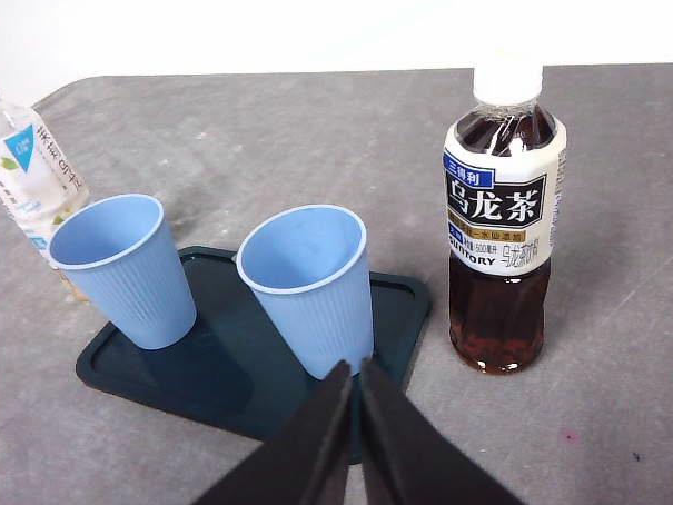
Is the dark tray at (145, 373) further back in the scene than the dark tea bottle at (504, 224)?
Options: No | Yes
Yes
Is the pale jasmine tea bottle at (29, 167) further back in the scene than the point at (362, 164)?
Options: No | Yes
No
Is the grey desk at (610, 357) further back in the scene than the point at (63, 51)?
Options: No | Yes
No
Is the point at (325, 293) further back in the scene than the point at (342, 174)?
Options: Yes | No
No
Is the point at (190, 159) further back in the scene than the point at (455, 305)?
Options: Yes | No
Yes
